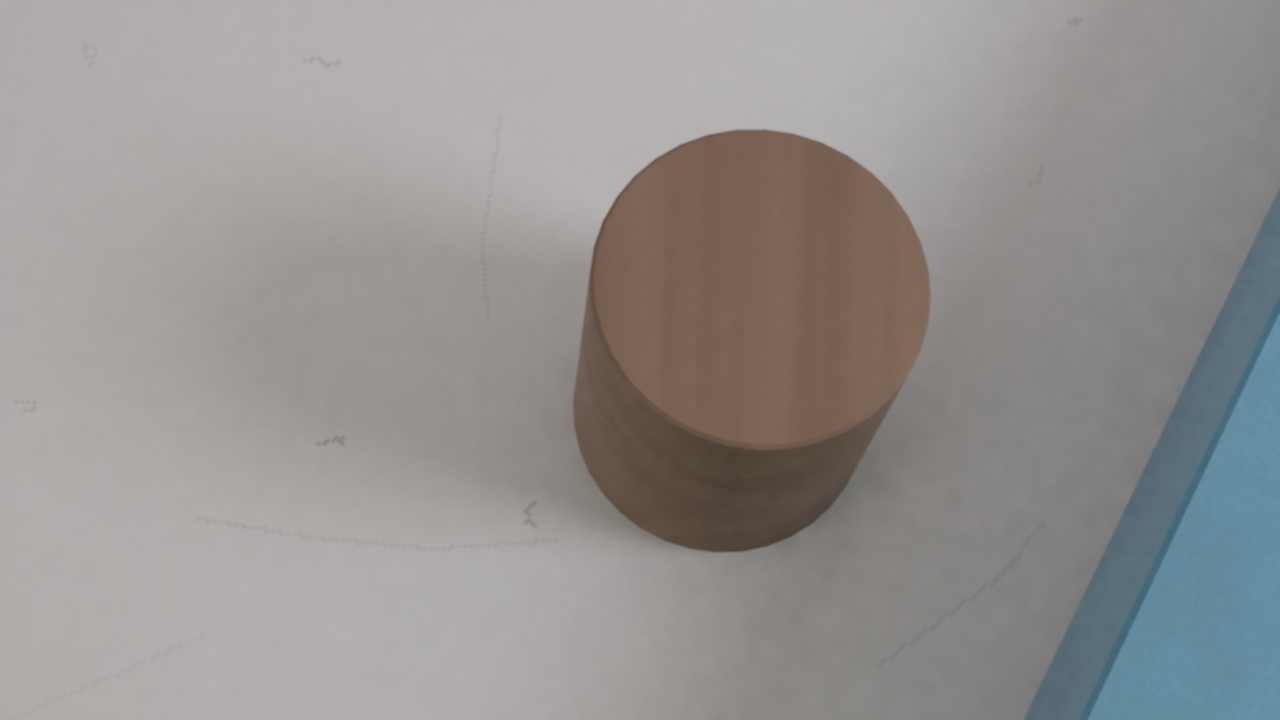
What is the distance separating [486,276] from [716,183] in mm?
59

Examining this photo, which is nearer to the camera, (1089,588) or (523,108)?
(1089,588)

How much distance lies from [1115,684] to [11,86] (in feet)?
0.599

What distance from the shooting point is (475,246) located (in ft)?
1.109

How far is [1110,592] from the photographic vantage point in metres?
0.302

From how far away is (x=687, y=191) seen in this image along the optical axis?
11.30 inches

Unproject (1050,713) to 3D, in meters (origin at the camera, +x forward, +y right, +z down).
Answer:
(0.298, 0.053, 0.046)

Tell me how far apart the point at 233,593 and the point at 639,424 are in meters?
0.069

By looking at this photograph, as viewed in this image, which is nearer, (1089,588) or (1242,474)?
(1242,474)

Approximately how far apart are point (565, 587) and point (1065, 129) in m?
0.105

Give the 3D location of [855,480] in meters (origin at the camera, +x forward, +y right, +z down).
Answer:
(0.330, 0.031, 0.017)

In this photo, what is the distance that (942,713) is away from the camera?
320 mm

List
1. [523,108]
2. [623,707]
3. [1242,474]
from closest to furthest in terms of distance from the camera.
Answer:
[1242,474] → [623,707] → [523,108]

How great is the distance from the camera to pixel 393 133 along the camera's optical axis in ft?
1.125

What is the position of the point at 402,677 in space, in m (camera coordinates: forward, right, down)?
(0.317, -0.033, 0.044)

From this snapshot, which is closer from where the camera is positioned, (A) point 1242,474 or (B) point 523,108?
(A) point 1242,474

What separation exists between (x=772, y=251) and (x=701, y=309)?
0.039ft

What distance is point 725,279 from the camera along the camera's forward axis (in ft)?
0.930

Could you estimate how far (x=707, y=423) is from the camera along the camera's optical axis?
0.910 feet

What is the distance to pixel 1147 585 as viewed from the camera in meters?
0.278

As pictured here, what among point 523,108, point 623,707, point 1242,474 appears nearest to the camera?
point 1242,474

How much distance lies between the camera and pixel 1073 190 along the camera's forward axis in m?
0.348
